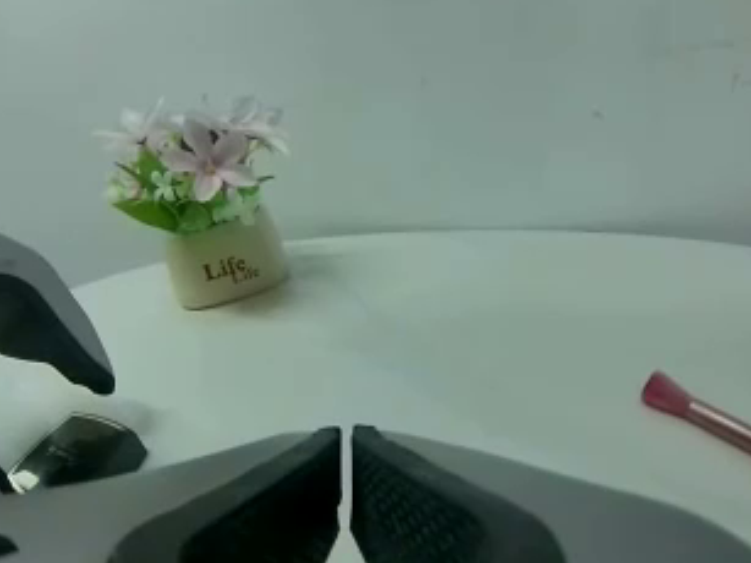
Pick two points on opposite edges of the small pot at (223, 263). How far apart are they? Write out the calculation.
Actual span ~ 11.0 cm
Edges: (172, 278), (280, 245)
Span in the image = sqrt((280 - 172)**2 + (278 - 245)**2) = 113 px
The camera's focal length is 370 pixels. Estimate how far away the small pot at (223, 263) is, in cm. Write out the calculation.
Distance from the camera = focal length * actual span / span in the image = 370 * 11.0 / 113 = 36.0 cm
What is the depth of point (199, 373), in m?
0.25
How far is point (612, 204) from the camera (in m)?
0.35
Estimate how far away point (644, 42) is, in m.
0.28
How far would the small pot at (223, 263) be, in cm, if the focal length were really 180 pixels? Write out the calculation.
Distance from the camera = focal length * actual span / span in the image = 180 * 11.0 / 113 = 17.5 cm
